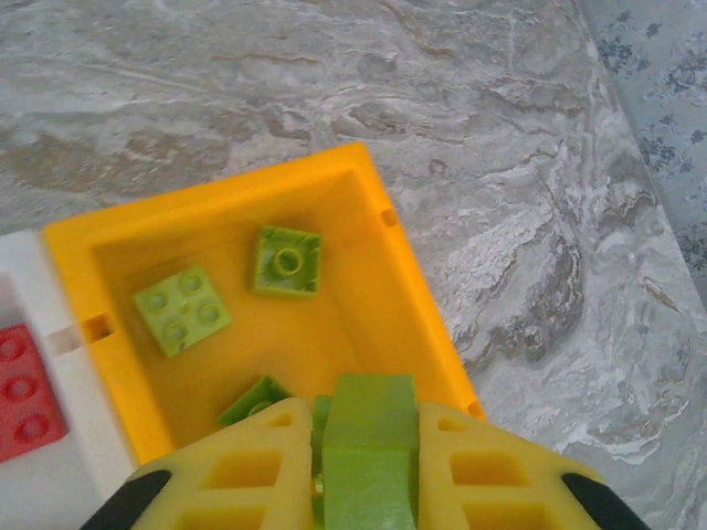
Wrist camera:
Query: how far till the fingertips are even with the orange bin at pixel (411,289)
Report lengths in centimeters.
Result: It's 8.9 centimeters.
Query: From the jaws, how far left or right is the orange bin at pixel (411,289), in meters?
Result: That's 0.019 meters right.
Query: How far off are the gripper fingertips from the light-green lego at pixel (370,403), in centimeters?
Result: It's 0.9 centimeters.
